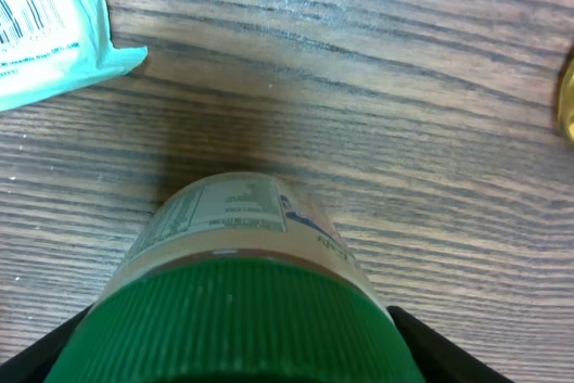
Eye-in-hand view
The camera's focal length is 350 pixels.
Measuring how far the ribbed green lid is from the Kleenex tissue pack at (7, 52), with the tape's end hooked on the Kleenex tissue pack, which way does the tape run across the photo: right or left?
right
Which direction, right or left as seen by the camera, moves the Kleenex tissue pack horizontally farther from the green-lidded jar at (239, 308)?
left
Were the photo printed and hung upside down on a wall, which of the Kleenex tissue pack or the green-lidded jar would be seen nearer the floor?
the Kleenex tissue pack
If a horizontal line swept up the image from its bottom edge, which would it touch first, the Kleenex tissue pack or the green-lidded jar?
the green-lidded jar
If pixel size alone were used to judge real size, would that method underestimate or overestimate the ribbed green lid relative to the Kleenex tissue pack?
overestimate
